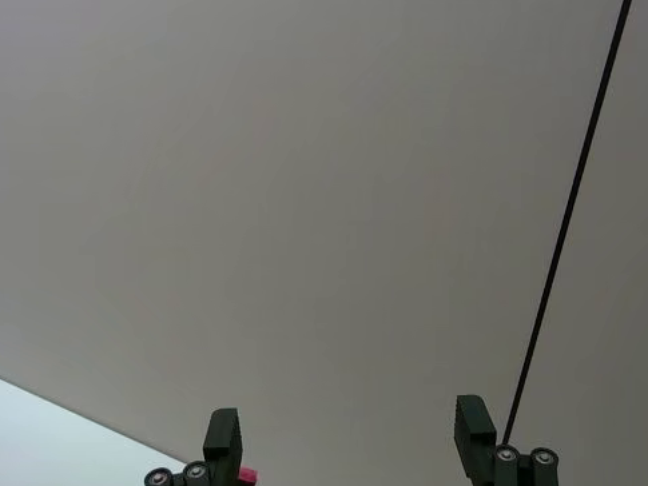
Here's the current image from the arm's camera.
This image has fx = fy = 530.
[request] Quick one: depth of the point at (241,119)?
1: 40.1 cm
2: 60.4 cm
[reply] 1
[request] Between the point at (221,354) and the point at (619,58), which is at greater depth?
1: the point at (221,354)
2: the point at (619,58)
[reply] 1
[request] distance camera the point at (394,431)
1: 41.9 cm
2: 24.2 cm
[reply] 1
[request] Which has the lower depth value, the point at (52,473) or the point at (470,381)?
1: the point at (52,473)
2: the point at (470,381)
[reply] 2
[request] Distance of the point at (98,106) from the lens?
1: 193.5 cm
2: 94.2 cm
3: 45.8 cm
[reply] 3
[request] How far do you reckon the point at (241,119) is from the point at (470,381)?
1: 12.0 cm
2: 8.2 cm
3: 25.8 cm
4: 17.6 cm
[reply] 3
